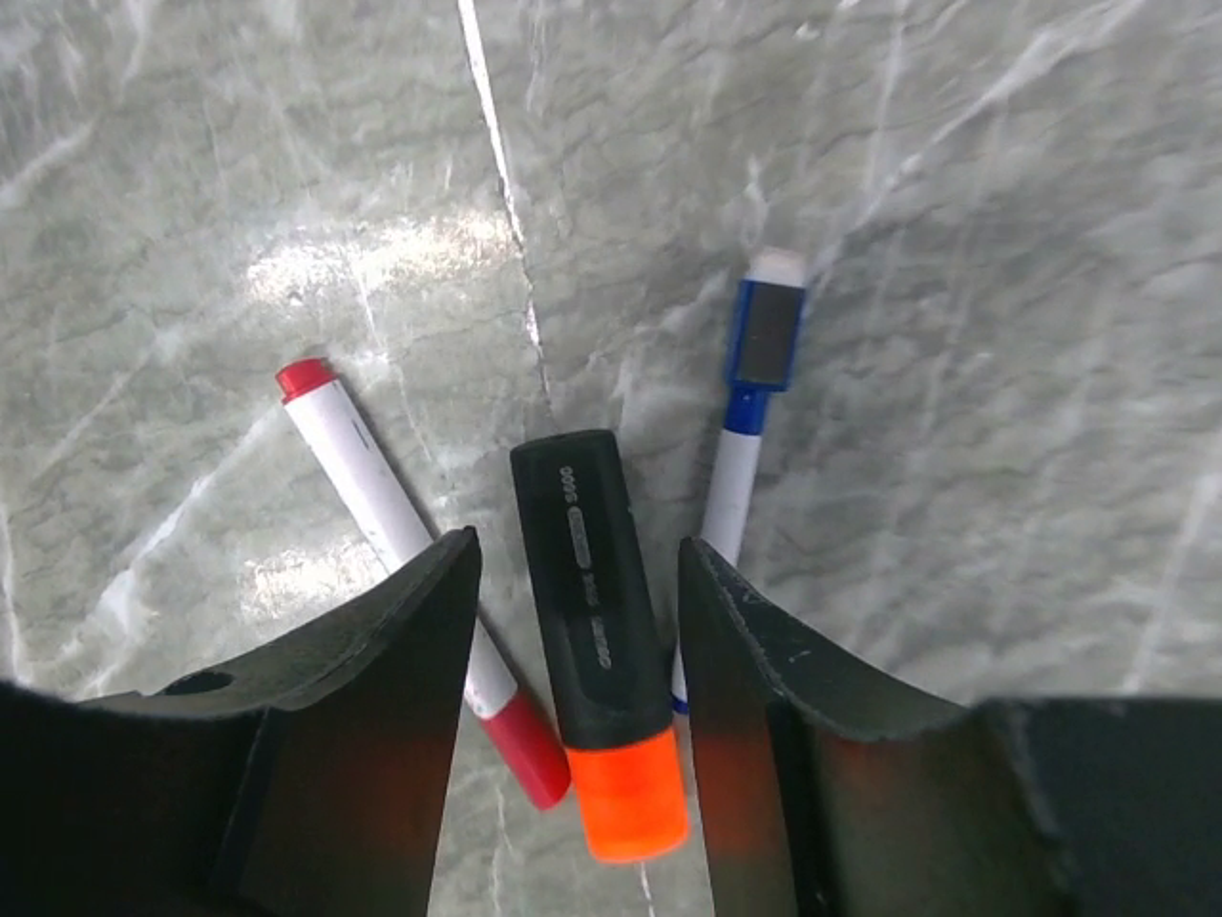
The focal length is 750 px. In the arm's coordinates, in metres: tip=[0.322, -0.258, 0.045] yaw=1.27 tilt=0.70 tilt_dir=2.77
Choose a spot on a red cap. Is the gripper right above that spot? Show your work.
Red cap: pixel (520, 730)
Where the gripper would land: (577, 528)
Gap right in the picture ≈ -0.014 m
Gap up in the picture ≈ -0.053 m
Picture right, in the arm's axes = (cos(yaw), sin(yaw)) = (cos(1.27), sin(1.27)) = (0.296, 0.955)
Picture up, in the arm's axes = (-sin(yaw), cos(yaw)) = (-0.955, 0.296)
Move = gap right × picture right + gap up × picture up = -0.014 × (0.296, 0.955) + (-0.053) × (-0.955, 0.296) = (0.046, -0.029) m
New position = tip + move = (0.322, -0.258) + (0.046, -0.029) = (0.368, -0.287) m
Distance to move = √(0.046² + (-0.029)²) = 0.054 m
Lined up (within 0.02 m)? 0.054 ≥ 0.02, so no
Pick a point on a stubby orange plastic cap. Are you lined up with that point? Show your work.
Stubby orange plastic cap: pixel (631, 788)
Where the gripper would land: (577, 528)
Gap right in the picture ≈ 0.012 m
Gap up in the picture ≈ -0.063 m
Picture right, in the arm's axes = (cos(yaw), sin(yaw)) = (cos(1.27), sin(1.27)) = (0.296, 0.955)
Picture up, in the arm's axes = (-sin(yaw), cos(yaw)) = (-0.955, 0.296)
Move = gap right × picture right + gap up × picture up = 0.012 × (0.296, 0.955) + (-0.063) × (-0.955, 0.296) = (0.064, -0.007) m
New position = tip + move = (0.322, -0.258) + (0.064, -0.007) = (0.386, -0.265) m
Distance to move = √(0.064² + (-0.007)²) = 0.064 m
Lined up (within 0.02 m)? 0.064 ≥ 0.02, so no
